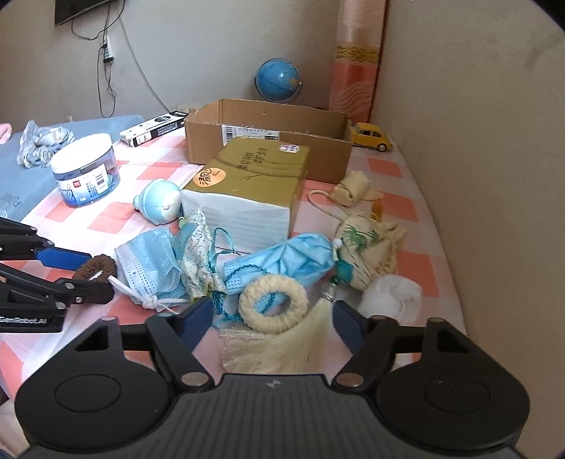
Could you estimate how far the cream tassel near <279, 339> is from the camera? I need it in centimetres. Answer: 17.2cm
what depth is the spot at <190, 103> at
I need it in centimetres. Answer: 128.8cm
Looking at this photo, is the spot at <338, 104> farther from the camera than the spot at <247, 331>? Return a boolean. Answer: True
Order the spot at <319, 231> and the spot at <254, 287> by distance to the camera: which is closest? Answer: The spot at <254, 287>
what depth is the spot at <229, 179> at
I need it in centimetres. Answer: 22.2cm
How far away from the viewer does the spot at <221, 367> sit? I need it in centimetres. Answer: 16.1cm
